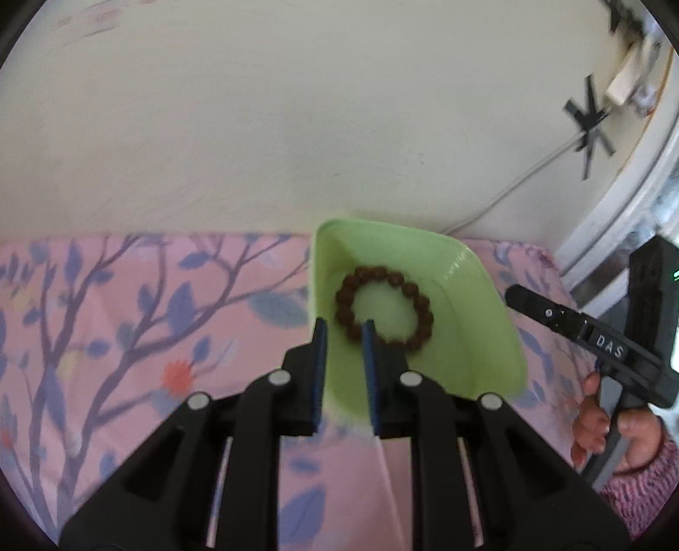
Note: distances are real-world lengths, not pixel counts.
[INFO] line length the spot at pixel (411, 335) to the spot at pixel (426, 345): 1.9 cm
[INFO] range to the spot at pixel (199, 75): 11.3 cm
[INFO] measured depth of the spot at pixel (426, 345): 22.0 cm
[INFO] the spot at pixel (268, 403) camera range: 6.7 cm
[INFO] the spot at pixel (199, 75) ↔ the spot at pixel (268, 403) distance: 18.1 cm
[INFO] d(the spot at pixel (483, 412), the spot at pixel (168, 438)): 8.9 cm
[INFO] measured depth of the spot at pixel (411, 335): 21.8 cm
